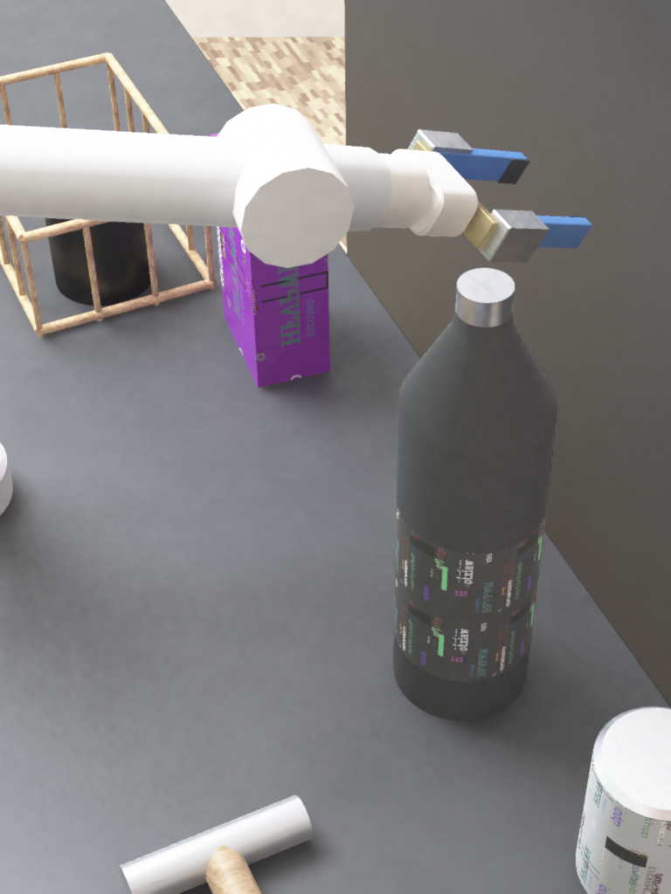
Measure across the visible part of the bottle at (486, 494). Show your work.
True size: about 8.5 cm
Edges: (397, 492), (547, 497)
Size in pixels = sqrt((547 - 397)^2 + (497 - 492)^2) = 150 px
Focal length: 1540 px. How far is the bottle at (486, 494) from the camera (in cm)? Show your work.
Distance from the camera = focal length * true size / size in pixels = 1540 * 8.5 / 150 = 87.3 cm
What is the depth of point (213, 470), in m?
1.148
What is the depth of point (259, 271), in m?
1.141
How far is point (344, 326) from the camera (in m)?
1.273
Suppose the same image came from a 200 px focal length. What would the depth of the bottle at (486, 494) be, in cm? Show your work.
Distance from the camera = focal length * true size / size in pixels = 200 * 8.5 / 150 = 11.3 cm
